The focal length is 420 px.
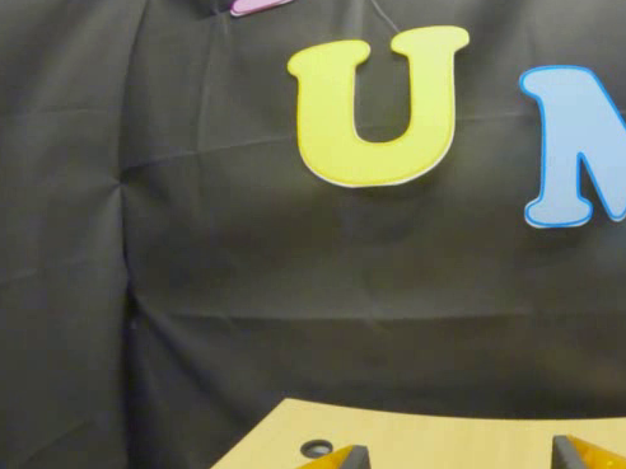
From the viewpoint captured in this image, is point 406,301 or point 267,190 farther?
point 267,190

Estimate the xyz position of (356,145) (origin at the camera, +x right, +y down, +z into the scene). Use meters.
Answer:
(0.079, -0.199, 0.789)

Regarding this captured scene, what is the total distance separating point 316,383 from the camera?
849 mm

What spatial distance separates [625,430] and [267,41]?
3.910ft

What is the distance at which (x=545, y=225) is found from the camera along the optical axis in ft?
2.120

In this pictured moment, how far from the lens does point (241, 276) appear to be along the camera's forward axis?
0.908 m

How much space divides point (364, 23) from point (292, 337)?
30.98 inches

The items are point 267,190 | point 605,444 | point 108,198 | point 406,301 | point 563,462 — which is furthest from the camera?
point 108,198

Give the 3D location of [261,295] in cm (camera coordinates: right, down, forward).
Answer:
(-11.8, 14.7, 88.8)

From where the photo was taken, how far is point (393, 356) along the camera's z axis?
0.775 metres

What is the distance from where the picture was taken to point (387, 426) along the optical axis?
672 millimetres

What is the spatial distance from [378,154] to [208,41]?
621mm

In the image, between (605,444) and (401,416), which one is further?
(401,416)

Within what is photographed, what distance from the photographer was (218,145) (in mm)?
927

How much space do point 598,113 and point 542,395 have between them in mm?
654

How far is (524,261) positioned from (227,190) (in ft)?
2.152

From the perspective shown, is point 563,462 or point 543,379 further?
point 543,379

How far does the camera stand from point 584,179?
61.2cm

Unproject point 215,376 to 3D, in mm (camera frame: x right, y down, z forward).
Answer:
(-270, 391, 965)

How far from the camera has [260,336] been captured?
2.946 ft

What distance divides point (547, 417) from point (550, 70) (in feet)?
2.653

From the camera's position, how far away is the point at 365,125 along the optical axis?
78.3 cm

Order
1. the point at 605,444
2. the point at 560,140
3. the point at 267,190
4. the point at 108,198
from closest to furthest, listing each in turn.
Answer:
the point at 605,444 < the point at 560,140 < the point at 267,190 < the point at 108,198
